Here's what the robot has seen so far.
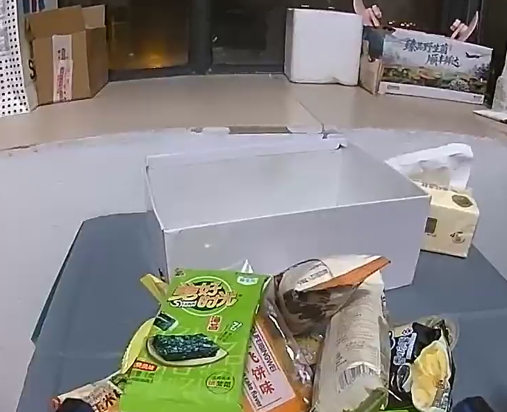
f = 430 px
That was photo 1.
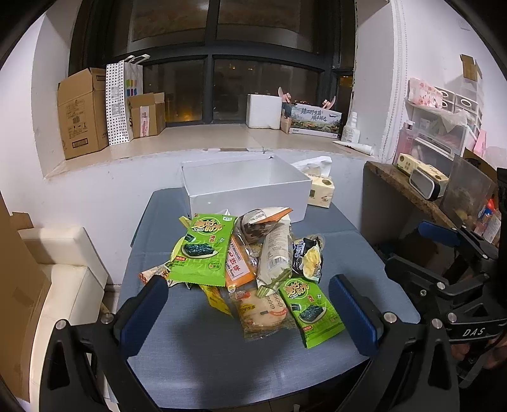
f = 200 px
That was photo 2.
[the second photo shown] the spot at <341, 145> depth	80.7 centimeters
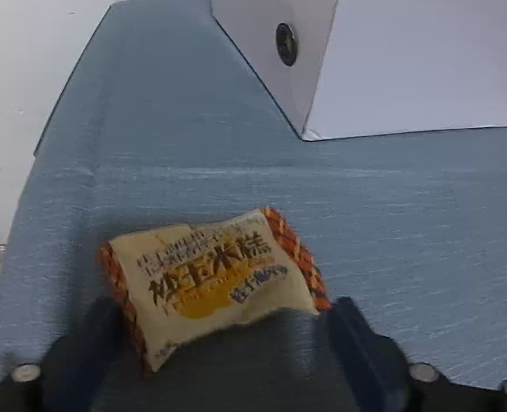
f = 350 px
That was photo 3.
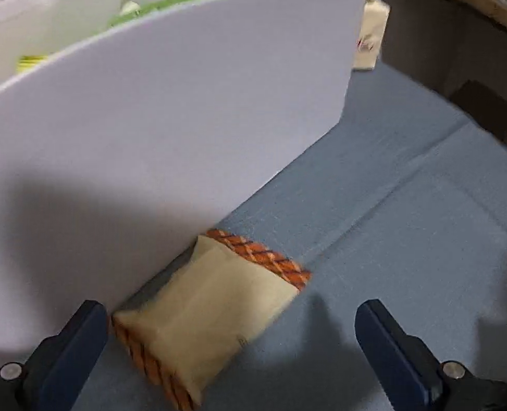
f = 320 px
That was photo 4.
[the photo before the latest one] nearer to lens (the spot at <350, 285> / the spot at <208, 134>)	the spot at <350, 285>
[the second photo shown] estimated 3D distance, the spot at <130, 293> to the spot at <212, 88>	104.1 centimeters
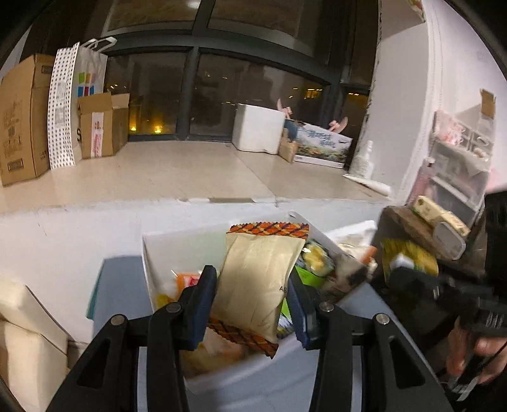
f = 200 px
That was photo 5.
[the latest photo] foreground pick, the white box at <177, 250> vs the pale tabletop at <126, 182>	the white box
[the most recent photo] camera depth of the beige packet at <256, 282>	10.6 centimeters
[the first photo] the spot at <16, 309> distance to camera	69.5 centimeters
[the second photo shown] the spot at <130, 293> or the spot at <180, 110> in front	the spot at <130, 293>
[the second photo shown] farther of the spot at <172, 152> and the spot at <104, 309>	the spot at <104, 309>
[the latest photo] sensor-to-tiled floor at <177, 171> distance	43.6 centimeters
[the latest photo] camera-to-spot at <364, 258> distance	24.9 centimeters
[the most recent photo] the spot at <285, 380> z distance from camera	20.4 centimeters
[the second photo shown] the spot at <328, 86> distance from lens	93.2 centimeters
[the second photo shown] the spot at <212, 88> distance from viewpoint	88.2 centimeters
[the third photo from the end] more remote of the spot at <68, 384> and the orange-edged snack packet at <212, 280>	the orange-edged snack packet at <212, 280>
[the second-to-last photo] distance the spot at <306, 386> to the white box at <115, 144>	12.9 centimeters
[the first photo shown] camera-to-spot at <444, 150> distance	52.4 centimeters
